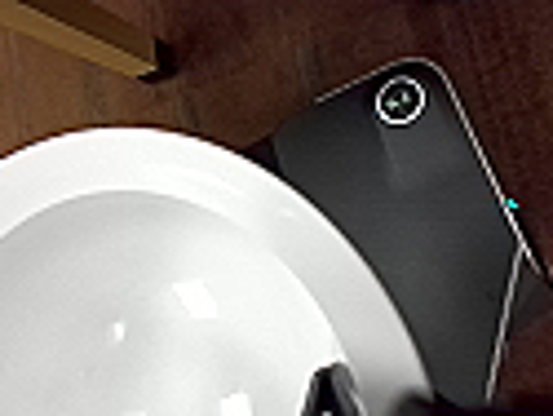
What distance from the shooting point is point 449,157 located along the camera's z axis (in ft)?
1.320

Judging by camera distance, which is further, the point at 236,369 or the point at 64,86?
the point at 64,86

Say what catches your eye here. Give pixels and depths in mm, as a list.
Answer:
- white bowl (139, 289): 185 mm

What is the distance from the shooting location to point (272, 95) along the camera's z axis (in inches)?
32.43

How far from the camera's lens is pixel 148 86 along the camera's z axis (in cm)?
99.0

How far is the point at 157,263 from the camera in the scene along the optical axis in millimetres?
181

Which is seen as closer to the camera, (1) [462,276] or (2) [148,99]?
(1) [462,276]

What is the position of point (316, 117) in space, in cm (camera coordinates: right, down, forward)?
(4.9, -11.1, 48.5)

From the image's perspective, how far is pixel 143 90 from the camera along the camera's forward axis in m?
0.996

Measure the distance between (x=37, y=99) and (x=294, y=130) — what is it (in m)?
1.034

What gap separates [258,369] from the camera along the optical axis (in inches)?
6.85

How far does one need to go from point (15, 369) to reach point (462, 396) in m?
0.405

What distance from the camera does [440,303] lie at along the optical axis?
1.298 ft

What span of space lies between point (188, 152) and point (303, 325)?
3.23 inches

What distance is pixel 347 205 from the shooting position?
453 mm

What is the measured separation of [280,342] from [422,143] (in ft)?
1.036

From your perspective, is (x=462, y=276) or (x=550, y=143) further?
(x=550, y=143)

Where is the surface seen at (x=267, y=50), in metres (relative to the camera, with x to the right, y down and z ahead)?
(-0.017, -0.326, 0.831)
